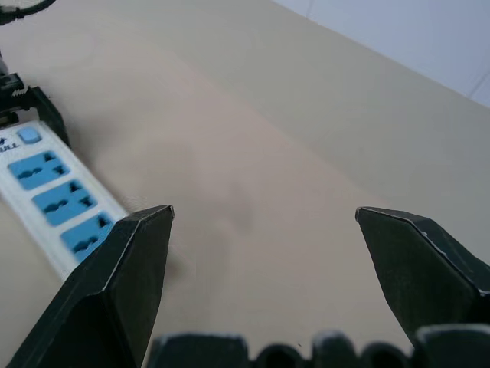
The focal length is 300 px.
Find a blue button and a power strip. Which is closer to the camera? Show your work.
Blue button: at (27, 134), depth ≈ 26.2 cm
Power strip: at (69, 212), depth ≈ 22.5 cm
Comparison: 22.5 < 26.2
Closer: power strip
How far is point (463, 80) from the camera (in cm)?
52.3
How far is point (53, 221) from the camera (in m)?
0.217
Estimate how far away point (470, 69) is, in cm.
51.1
